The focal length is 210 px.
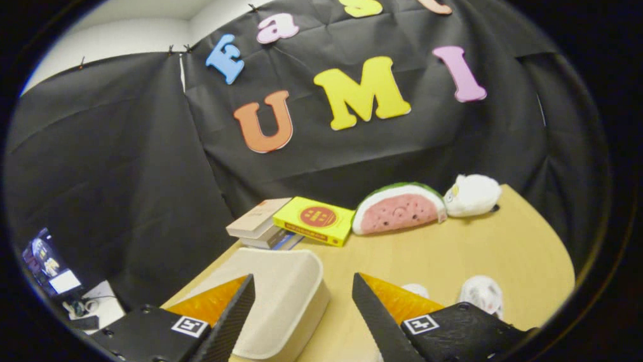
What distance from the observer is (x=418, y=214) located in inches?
21.80

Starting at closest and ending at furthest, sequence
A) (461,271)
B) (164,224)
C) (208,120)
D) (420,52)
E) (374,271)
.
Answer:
(461,271) < (374,271) < (420,52) < (164,224) < (208,120)

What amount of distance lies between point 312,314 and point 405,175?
2.340 feet

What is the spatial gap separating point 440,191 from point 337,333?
2.514ft

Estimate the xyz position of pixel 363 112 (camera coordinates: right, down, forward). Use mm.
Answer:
(177, -329, 803)

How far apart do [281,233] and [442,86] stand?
934mm

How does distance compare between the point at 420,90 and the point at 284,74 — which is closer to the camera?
the point at 420,90

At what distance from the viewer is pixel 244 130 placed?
38.91 inches

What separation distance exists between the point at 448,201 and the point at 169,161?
1278mm

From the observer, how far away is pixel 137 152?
0.722 meters

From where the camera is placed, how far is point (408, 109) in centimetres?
74.0

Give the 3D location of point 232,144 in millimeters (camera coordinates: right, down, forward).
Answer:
(-479, -229, 1027)

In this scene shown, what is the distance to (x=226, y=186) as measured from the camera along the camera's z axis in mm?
1103

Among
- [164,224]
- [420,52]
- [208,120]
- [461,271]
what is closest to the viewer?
[461,271]

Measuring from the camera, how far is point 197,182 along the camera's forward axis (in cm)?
100.6

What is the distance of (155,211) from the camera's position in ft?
2.532

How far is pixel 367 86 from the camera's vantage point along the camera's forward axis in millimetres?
761

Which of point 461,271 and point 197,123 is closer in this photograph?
point 461,271

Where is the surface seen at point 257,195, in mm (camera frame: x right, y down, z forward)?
(-343, 90, 1066)

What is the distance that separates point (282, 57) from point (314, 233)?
0.917 m

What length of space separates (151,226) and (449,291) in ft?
3.938

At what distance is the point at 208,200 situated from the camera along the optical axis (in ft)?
3.415

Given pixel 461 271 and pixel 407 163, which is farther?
pixel 407 163
